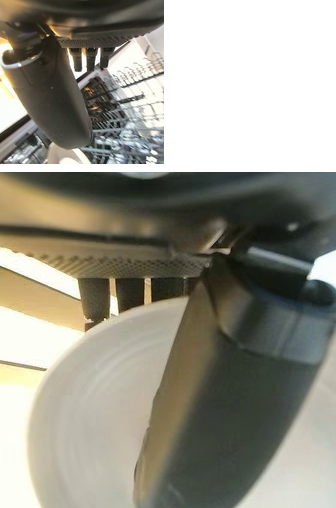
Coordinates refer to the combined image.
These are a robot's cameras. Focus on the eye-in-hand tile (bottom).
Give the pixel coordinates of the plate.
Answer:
(91,433)

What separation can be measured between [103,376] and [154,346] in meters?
0.034

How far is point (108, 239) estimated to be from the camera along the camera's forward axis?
0.059 m

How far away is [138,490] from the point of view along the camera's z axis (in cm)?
9.3

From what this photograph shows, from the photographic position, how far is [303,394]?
67 millimetres

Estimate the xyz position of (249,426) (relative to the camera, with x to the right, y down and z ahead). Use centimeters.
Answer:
(2.3, 2.4, 6.6)

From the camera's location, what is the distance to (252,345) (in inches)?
2.19

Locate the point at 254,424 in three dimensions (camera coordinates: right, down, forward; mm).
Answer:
(24, 24, 66)

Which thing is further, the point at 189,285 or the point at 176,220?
the point at 189,285

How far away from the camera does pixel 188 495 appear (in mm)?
82

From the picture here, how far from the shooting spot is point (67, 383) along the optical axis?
0.119 metres

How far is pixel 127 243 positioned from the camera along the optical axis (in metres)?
0.061

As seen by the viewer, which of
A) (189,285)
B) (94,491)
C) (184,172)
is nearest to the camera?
(184,172)

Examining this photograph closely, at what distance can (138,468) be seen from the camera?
9.6 centimetres

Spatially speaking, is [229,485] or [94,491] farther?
[94,491]

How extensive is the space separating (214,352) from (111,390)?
0.093 m

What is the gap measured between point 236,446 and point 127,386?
7.9 cm

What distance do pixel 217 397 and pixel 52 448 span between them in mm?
113
